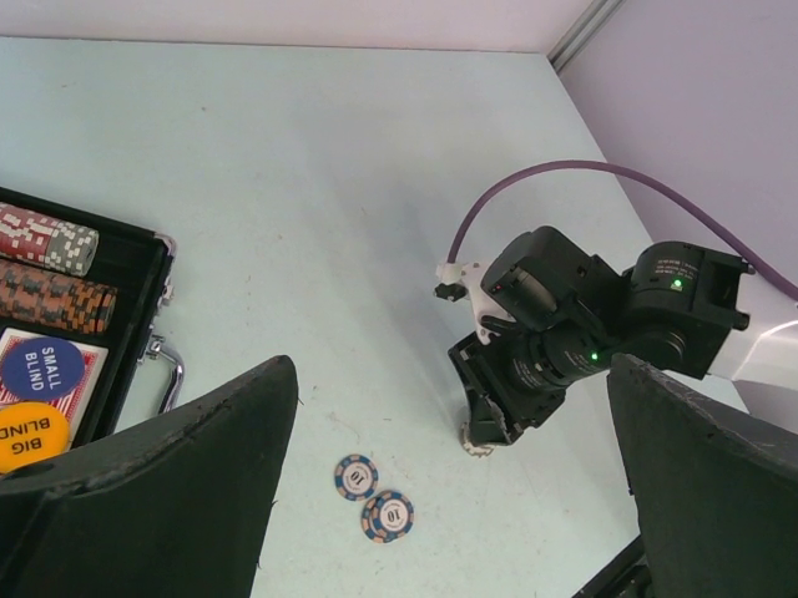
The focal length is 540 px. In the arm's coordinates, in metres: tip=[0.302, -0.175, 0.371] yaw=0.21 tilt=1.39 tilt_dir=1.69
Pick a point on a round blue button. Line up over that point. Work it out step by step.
Round blue button: at (40, 370)
Going straight down, the gripper lands at: (240, 508)
Offset right in the picture ≈ -0.156 m
Offset up in the picture ≈ 0.079 m
Picture right, in the arm's axes = (cos(yaw), sin(yaw)) = (cos(0.21), sin(0.21)) = (0.978, 0.208)
Picture up, in the arm's axes = (-sin(yaw), cos(yaw)) = (-0.208, 0.978)
Move = offset right * picture right + offset up * picture up = -0.156 * (0.978, 0.208) + 0.079 * (-0.208, 0.978) = (-0.169, 0.045) m
New position = tip + move = (0.302, -0.175) + (-0.169, 0.045) = (0.133, -0.130) m
Distance to move = sqrt((-0.169)^2 + 0.045^2) = 0.175 m
Lined up already (within 0.02 m)? 0.175 >= 0.02, so no
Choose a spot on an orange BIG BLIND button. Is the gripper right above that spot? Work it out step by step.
Orange BIG BLIND button: at (23, 439)
Going straight down, the gripper lands at: (240, 508)
Offset right in the picture ≈ -0.151 m
Offset up in the picture ≈ 0.031 m
Picture right, in the arm's axes = (cos(yaw), sin(yaw)) = (cos(0.21), sin(0.21)) = (0.978, 0.208)
Picture up, in the arm's axes = (-sin(yaw), cos(yaw)) = (-0.208, 0.978)
Move = offset right * picture right + offset up * picture up = -0.151 * (0.978, 0.208) + 0.031 * (-0.208, 0.978) = (-0.154, -0.001) m
New position = tip + move = (0.302, -0.175) + (-0.154, -0.001) = (0.148, -0.176) m
Distance to move = sqrt((-0.154)^2 + (-0.001)^2) = 0.154 m
Lined up (within 0.02 m)? 0.154 >= 0.02, so no
